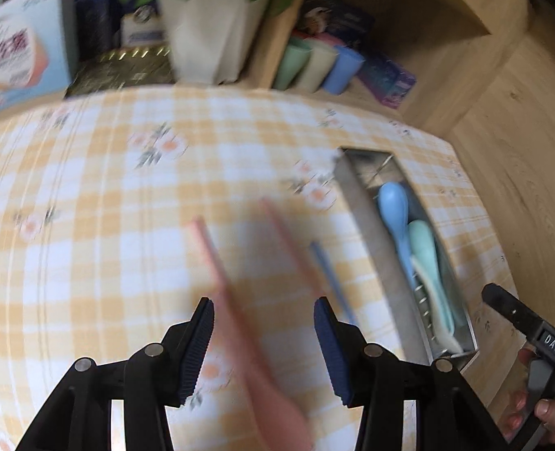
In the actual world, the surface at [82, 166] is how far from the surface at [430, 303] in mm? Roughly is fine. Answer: It's about 415 mm.
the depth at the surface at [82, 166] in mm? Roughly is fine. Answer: About 204 mm.
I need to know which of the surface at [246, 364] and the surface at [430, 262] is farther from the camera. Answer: I'd go with the surface at [430, 262].
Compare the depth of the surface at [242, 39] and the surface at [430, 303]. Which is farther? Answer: Farther: the surface at [242, 39]
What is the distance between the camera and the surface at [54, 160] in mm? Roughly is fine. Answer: Maybe 195 mm.
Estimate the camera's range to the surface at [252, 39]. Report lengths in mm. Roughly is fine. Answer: Around 331 mm.
